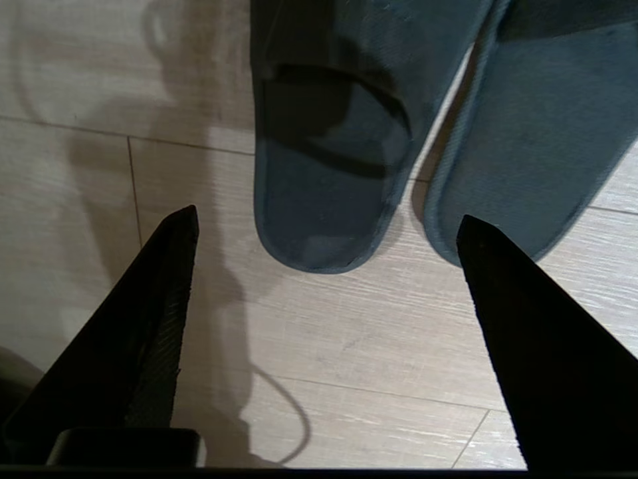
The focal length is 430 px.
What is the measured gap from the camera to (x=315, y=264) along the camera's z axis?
0.832 feet

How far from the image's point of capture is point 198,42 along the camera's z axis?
0.198 metres

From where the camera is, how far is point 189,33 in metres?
0.196

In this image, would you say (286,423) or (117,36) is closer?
(117,36)

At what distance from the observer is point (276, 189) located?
0.749 ft

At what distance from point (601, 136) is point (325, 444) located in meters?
0.337

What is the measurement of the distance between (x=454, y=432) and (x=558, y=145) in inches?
10.79

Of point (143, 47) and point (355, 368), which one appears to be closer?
point (143, 47)

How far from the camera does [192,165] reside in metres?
0.237

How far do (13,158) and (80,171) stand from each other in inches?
1.56

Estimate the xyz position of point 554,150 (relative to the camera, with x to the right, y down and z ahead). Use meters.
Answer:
(0.106, -0.041, 0.198)

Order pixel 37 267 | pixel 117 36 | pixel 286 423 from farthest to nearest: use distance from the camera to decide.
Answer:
pixel 286 423 > pixel 37 267 > pixel 117 36

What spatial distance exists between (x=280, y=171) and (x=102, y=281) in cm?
16.4

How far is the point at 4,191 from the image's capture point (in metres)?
0.253

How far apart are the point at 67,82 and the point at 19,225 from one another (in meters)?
0.113

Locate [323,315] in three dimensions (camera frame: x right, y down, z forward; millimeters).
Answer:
(3, 53, 300)

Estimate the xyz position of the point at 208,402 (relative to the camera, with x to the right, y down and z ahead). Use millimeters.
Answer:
(-98, 144, 374)

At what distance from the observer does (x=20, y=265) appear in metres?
0.289

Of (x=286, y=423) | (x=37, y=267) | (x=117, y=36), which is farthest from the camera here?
(x=286, y=423)

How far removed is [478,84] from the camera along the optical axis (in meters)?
0.192

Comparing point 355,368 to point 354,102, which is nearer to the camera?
point 354,102

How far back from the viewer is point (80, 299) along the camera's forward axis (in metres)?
0.306

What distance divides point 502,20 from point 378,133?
6.7cm
